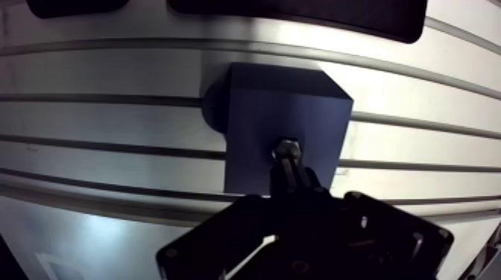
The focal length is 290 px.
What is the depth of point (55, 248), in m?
0.319
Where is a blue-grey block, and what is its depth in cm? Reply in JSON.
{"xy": [289, 103], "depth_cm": 16.1}
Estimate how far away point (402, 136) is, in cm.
24.9
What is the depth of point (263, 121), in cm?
16.6
